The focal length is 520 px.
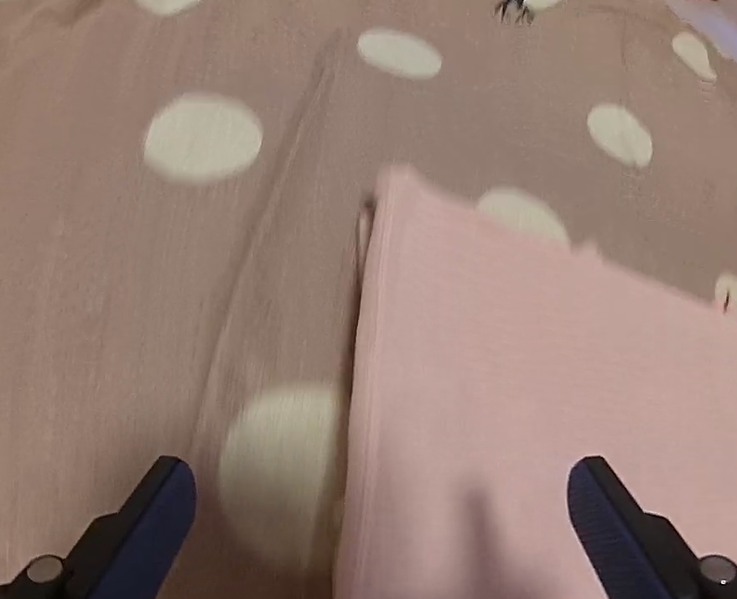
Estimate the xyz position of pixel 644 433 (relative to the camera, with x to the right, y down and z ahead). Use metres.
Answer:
(0.143, 0.069, 0.234)

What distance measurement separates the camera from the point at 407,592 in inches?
6.33

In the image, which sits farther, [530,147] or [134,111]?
[530,147]

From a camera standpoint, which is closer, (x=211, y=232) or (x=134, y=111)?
(x=211, y=232)

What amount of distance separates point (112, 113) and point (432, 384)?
0.779 ft

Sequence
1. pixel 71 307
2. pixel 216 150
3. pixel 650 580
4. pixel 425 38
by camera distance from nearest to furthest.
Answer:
pixel 650 580 < pixel 71 307 < pixel 216 150 < pixel 425 38

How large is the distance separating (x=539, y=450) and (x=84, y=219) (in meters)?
0.240

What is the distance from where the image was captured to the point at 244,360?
207 mm

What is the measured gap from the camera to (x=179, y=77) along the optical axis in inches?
11.65

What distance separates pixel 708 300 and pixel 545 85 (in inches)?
8.83

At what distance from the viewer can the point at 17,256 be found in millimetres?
201

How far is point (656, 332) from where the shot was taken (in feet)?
0.918

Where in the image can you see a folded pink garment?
(596,381)

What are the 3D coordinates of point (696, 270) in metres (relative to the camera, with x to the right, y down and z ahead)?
(0.249, -0.025, 0.335)

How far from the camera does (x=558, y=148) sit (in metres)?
0.362

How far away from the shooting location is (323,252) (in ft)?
0.818

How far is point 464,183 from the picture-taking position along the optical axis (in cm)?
30.8

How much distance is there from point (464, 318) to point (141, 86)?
0.792 ft
